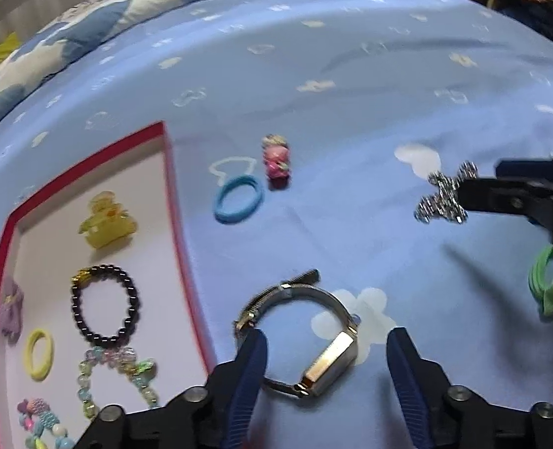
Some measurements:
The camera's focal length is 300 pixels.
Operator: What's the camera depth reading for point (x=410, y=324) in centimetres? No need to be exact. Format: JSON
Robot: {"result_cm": 14}
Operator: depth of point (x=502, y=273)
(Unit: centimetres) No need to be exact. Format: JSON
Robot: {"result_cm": 14}
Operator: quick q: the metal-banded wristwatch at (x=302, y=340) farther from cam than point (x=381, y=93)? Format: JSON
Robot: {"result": false}
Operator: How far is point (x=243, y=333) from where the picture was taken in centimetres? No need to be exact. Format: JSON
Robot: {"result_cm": 15}
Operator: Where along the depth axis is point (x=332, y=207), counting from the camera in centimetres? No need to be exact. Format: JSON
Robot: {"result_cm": 19}
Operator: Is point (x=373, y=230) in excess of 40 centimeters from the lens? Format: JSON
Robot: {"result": false}
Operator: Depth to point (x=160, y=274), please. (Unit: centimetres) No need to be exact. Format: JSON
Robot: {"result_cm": 18}
